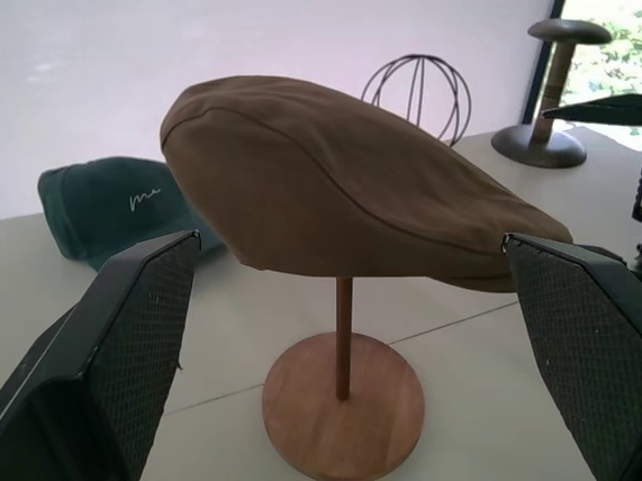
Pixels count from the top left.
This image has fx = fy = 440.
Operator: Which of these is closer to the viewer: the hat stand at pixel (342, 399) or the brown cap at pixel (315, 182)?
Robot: The brown cap, by the look of it.
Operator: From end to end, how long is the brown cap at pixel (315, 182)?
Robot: My estimate is 0.165 m.
